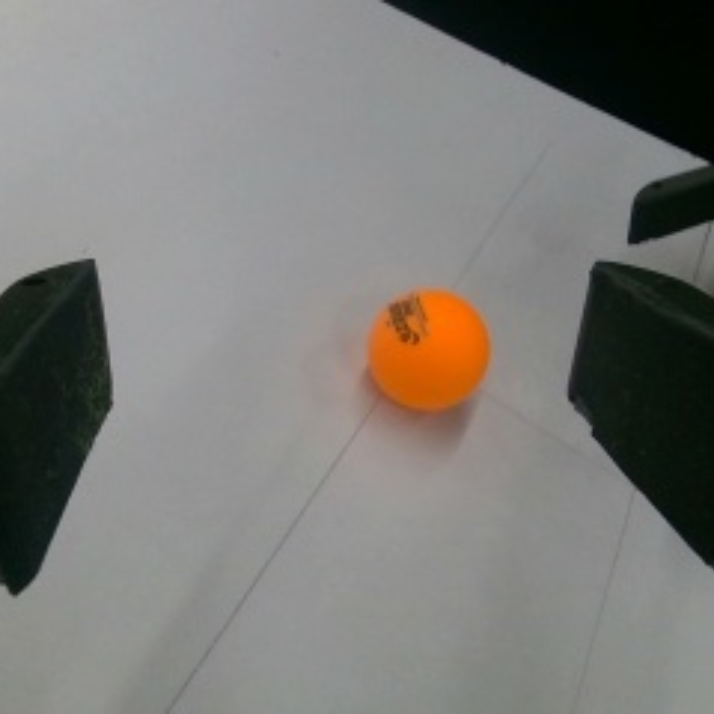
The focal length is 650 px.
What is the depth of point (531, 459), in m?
0.225
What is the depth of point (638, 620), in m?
0.198
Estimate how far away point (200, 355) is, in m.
0.220
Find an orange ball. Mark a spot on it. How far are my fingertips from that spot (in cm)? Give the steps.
Where the fingertips would meet: at (328, 329), depth ≈ 10.8 cm
Orange ball: at (429, 334), depth ≈ 19.9 cm
Forward = object depth − fingertip depth = 19.9 − 10.8 = 9.1 cm
Right of the fingertips ≈ 3.5 cm
Down from the fingertips ≈ -0.2 cm
Distance = √(forward² + right² + down²) = √(9.1² + 3.5² + (-0.2)²) = 9.8 cm
